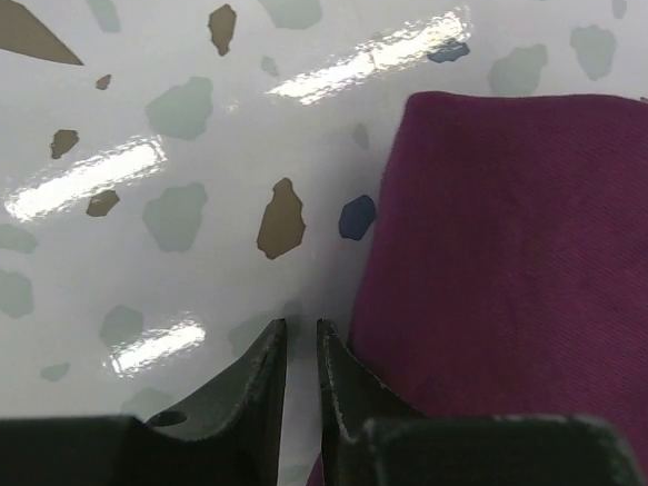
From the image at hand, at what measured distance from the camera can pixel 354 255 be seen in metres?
0.15

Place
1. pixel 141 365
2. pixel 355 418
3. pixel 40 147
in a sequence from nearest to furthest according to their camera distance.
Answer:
pixel 355 418, pixel 40 147, pixel 141 365

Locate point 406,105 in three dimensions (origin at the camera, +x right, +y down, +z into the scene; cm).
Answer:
(2.6, -4.3, 13.5)

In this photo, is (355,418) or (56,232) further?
(56,232)

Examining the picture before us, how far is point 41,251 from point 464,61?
14.6cm

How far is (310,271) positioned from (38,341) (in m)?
0.09

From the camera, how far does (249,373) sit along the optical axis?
9.5cm

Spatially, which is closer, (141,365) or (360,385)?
(360,385)

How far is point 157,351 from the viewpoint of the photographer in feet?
0.48

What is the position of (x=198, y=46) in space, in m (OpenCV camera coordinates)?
(-0.036, -0.057, 0.127)

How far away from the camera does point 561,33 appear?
0.460 feet

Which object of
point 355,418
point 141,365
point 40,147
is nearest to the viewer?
point 355,418

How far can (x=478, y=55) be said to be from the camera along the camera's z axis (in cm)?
13.8

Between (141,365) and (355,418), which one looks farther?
(141,365)

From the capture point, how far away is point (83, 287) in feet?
0.46

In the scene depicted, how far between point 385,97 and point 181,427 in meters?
0.11

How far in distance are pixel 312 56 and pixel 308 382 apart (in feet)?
0.36

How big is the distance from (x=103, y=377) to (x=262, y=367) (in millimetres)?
80

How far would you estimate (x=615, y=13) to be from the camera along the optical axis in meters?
0.14

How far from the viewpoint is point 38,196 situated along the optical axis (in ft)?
0.43

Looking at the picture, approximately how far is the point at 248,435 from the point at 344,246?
8.6 cm

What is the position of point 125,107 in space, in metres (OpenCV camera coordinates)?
(-0.058, -0.040, 0.128)

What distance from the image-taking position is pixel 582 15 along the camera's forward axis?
0.14 meters
